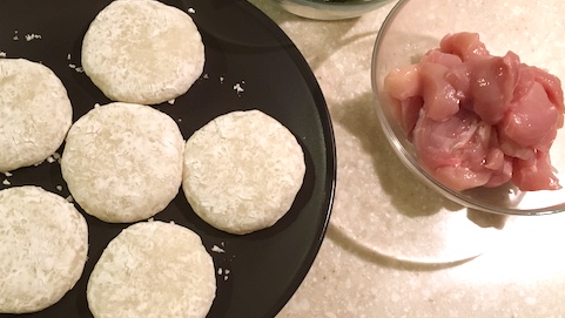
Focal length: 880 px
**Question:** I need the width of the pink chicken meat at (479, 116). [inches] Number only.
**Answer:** 3.1

